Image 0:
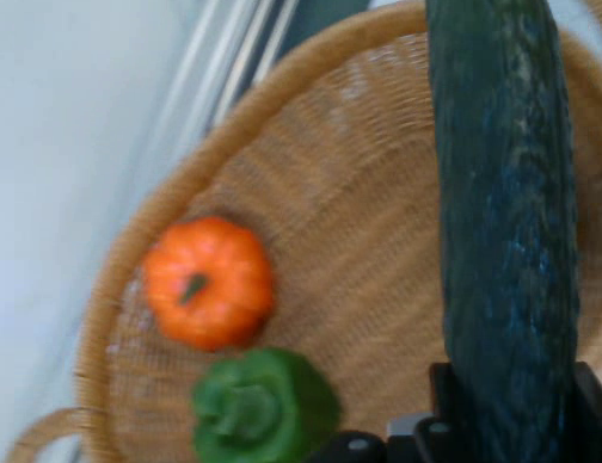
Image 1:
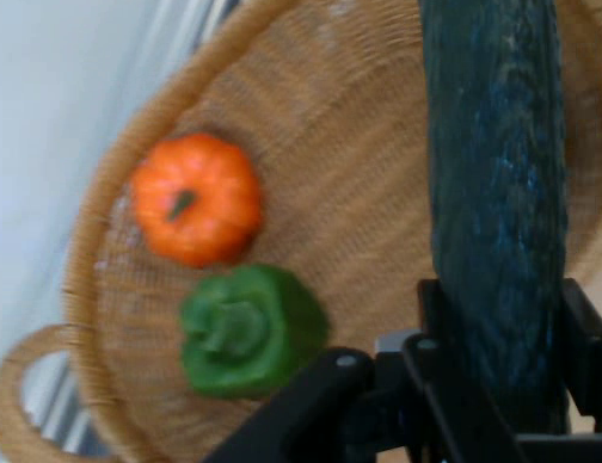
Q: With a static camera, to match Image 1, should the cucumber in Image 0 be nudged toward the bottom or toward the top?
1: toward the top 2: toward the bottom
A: 1
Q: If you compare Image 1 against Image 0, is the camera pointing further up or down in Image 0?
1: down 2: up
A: 2
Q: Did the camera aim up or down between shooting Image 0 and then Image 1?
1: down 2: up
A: 1
